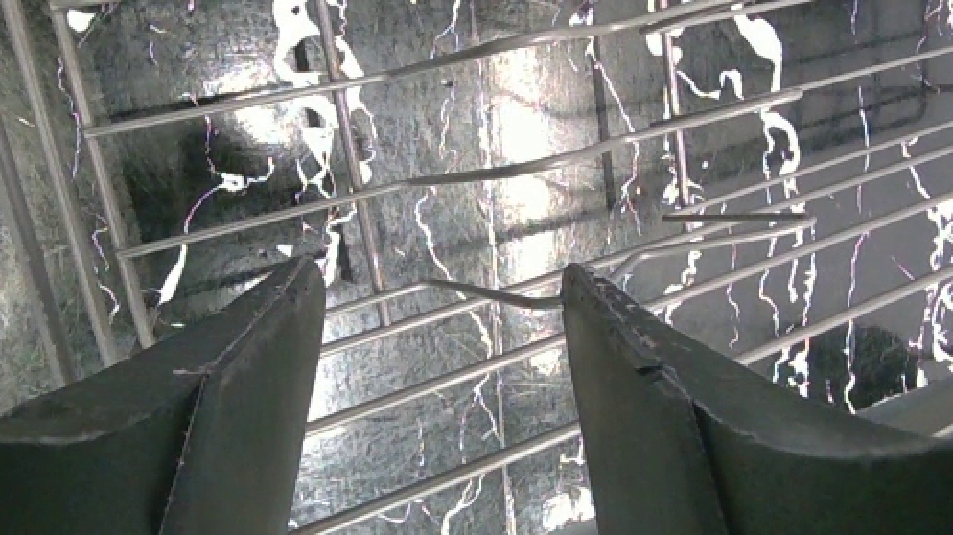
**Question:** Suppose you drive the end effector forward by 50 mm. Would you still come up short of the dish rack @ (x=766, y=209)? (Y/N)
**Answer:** Y

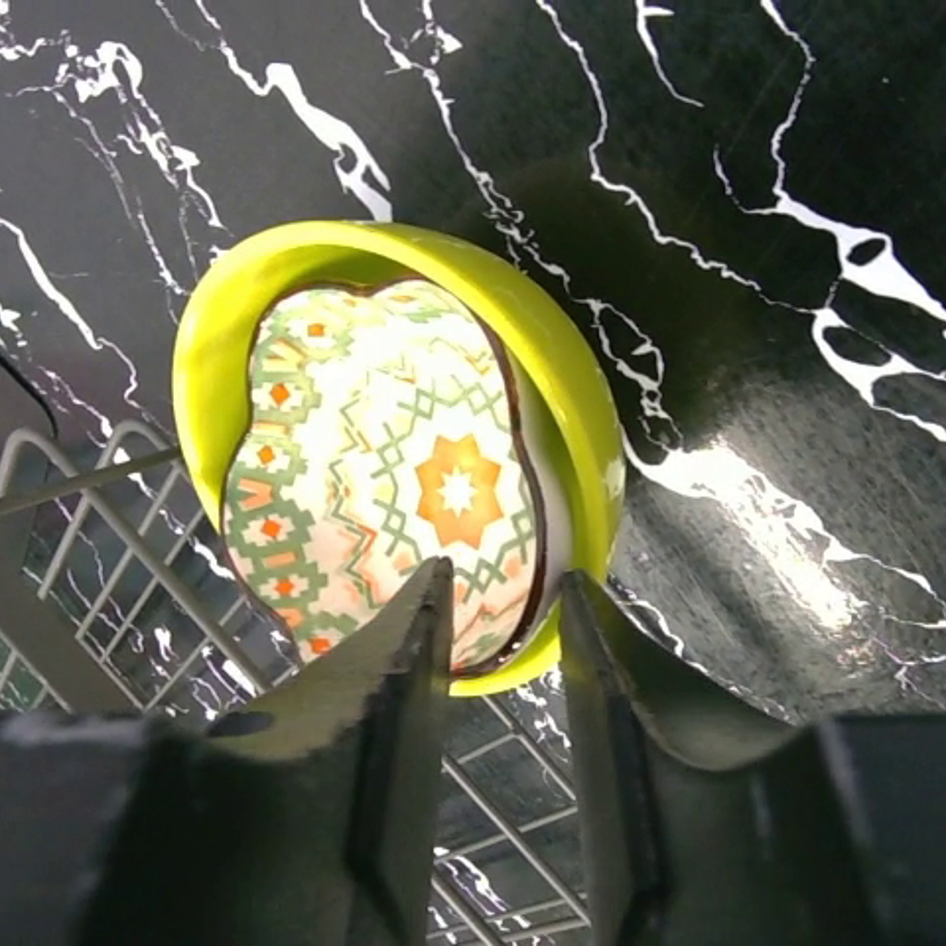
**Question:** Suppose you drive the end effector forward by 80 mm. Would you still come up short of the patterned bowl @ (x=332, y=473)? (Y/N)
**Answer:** N

